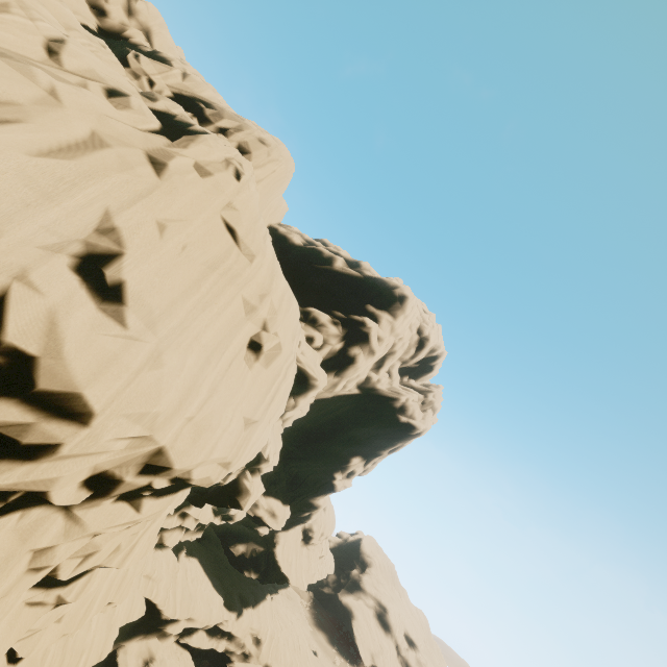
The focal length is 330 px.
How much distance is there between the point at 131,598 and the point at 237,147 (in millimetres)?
28659

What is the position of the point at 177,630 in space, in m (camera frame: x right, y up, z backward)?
(-13.88, -26.42, -29.72)

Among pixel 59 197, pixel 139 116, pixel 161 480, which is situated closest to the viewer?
pixel 59 197

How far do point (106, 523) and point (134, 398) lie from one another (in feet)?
14.0

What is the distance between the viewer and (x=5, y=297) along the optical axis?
22.9 feet

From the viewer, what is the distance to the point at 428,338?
38.4 metres

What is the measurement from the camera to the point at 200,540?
1784 inches

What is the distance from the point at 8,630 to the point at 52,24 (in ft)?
62.2

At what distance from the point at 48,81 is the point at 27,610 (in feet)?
48.2

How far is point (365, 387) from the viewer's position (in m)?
35.1

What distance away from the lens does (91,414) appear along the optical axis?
7605 millimetres

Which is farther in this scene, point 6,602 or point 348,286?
point 348,286

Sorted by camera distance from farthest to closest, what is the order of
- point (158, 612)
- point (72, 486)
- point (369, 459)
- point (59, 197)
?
point (369, 459)
point (158, 612)
point (72, 486)
point (59, 197)

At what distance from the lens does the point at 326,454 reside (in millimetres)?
38281

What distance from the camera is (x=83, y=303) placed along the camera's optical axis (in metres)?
7.96

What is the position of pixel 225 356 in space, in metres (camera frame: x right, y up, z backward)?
(-3.76, -0.82, -11.63)

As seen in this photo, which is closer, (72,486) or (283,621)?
(72,486)

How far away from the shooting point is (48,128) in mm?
7148

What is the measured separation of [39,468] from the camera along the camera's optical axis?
7258 mm

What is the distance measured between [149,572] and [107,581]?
528 inches

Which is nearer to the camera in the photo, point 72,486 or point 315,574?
point 72,486

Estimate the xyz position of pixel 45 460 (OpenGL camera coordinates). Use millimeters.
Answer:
(-6261, -2751, -7246)

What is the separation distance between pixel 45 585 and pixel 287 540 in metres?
38.5
